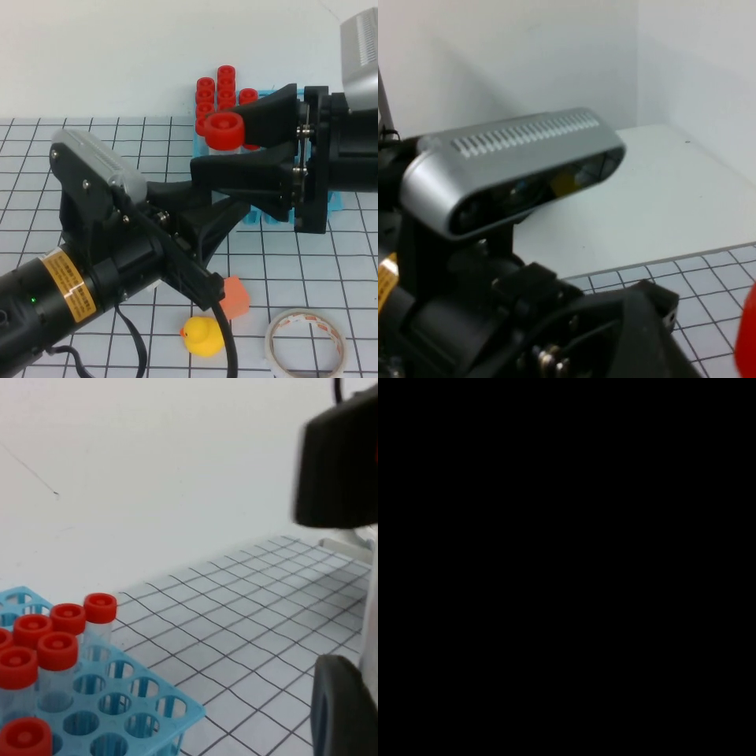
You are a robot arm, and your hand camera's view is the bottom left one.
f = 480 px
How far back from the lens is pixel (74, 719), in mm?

391 millimeters

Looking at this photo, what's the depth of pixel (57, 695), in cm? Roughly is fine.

39 centimeters

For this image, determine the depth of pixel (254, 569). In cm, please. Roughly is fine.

85 centimeters

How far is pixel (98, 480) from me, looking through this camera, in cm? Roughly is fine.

58 centimeters

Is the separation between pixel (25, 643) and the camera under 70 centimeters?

yep

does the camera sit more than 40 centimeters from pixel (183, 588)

yep

